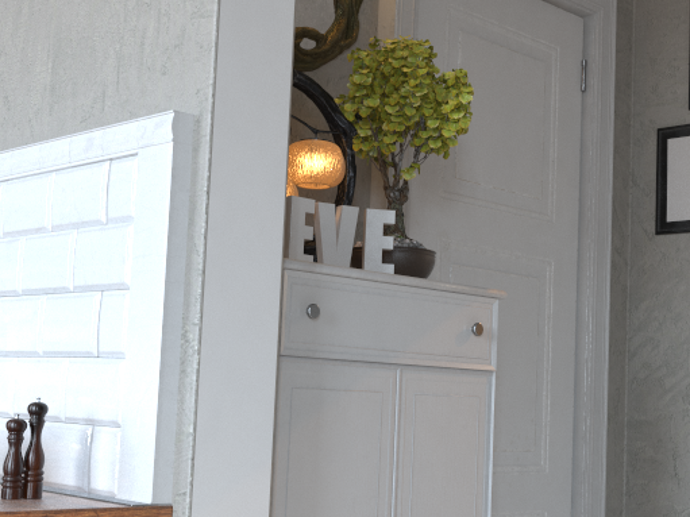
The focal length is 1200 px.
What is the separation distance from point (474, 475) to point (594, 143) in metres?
1.36

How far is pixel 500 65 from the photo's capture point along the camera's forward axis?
328 centimetres

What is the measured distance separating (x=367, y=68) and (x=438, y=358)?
65 cm

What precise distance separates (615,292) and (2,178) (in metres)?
1.95

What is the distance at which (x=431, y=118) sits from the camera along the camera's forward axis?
8.62 feet

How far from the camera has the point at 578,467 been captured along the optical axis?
3422 mm

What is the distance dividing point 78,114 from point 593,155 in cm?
172

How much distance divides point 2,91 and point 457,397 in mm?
1173

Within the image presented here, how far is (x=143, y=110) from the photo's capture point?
2174mm

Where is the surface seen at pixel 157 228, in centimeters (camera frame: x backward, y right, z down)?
(-203, -32, -5)

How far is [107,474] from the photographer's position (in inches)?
80.9

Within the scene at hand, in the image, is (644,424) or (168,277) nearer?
(168,277)

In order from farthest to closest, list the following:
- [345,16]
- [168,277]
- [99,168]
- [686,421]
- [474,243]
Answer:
[686,421], [474,243], [345,16], [99,168], [168,277]

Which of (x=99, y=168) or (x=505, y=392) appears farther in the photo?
(x=505, y=392)

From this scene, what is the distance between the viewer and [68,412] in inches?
85.3

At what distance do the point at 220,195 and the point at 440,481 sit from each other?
0.81 metres

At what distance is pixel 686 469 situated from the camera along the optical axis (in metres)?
3.48

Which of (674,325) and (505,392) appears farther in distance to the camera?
(674,325)

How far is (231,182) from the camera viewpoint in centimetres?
205

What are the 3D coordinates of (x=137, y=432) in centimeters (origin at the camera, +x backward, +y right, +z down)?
(-201, -35, 29)

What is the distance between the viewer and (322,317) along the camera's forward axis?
2.23 meters

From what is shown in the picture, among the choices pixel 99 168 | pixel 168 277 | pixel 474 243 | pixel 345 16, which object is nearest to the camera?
pixel 168 277

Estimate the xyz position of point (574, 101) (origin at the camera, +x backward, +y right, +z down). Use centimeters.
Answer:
(-352, 67, -46)
